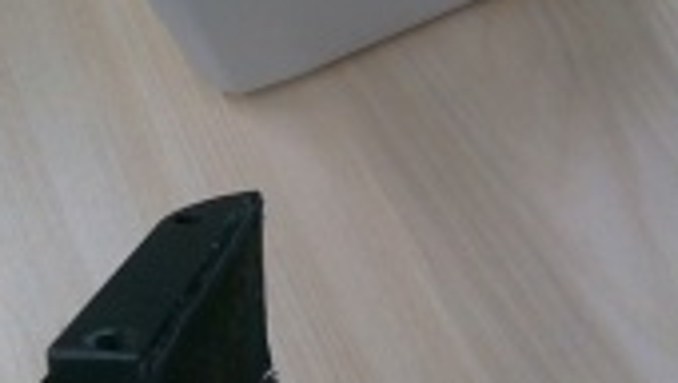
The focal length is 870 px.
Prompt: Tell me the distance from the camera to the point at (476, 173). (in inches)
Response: ~9.6in.

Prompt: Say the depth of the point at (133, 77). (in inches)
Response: ~10.6in.

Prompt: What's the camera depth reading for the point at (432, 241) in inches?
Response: ~9.4in.

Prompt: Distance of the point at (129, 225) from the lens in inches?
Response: ~9.9in.

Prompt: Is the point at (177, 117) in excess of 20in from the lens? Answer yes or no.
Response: No.

